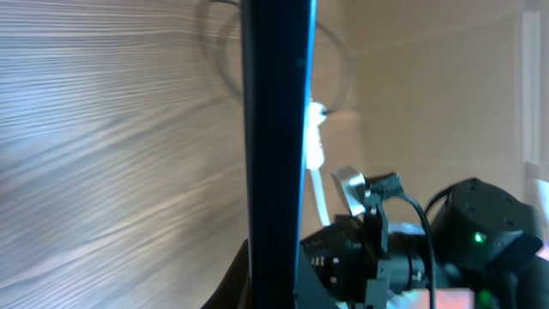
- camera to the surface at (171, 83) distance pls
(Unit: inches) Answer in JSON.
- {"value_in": 15.3}
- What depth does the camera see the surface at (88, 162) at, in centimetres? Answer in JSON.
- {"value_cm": 30.5}
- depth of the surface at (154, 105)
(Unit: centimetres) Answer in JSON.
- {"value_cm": 36.9}
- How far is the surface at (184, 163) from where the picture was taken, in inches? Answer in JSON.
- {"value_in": 15.8}
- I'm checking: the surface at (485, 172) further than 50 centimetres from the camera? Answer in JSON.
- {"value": true}
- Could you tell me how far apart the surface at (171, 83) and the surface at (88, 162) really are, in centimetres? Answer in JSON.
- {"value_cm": 15.0}
